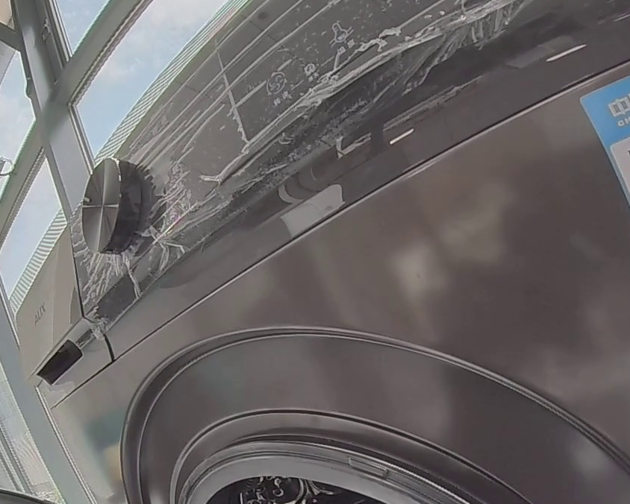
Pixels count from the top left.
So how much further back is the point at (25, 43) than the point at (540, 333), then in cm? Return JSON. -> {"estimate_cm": 141.1}
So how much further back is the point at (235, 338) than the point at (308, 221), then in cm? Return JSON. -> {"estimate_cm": 3.2}
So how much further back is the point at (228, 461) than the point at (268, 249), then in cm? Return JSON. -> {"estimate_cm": 4.2}
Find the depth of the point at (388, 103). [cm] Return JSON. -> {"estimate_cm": 14.5}
